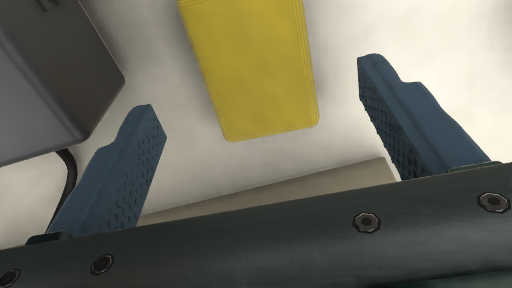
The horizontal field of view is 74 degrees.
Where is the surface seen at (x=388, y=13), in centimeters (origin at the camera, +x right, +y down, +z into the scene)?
(7.4, -7.3, 19.0)

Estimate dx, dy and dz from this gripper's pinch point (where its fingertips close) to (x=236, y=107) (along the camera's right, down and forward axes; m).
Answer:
(-0.010, -0.001, 0.039)

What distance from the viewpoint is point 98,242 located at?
0.231 ft

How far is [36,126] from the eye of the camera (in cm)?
14.3

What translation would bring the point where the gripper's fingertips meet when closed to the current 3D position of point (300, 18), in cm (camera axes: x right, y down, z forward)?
(2.2, -4.1, 1.1)

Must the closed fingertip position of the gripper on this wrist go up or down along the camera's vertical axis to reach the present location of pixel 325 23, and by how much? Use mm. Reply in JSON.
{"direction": "up", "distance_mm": 49}

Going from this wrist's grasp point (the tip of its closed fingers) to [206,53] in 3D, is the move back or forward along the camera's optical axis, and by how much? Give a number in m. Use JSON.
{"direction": "forward", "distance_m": 0.020}

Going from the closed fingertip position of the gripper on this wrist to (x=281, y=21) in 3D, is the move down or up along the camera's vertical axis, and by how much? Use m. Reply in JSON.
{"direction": "up", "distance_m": 0.039}

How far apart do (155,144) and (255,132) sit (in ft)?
0.225

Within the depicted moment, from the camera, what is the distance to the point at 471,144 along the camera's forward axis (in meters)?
0.085

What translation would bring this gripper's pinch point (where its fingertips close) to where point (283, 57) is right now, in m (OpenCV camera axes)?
(0.015, -0.025, 0.021)

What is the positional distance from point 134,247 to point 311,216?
3.5cm

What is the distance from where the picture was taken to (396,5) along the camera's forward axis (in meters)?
0.187

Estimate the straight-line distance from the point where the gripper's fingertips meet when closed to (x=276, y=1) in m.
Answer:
0.048

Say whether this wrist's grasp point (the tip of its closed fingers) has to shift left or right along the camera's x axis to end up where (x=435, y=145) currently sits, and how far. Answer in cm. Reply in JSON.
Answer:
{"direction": "right", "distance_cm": 4.7}

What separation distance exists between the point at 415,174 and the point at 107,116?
20.0 centimetres

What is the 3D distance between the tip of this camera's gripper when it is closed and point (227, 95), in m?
0.038

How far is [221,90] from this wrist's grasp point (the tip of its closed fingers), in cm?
3.8

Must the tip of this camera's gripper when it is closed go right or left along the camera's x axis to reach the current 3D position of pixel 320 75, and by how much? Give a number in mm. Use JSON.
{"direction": "right", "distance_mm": 41}

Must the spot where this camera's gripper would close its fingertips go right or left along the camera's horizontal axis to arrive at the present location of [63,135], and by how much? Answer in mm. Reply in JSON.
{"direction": "left", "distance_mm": 83}
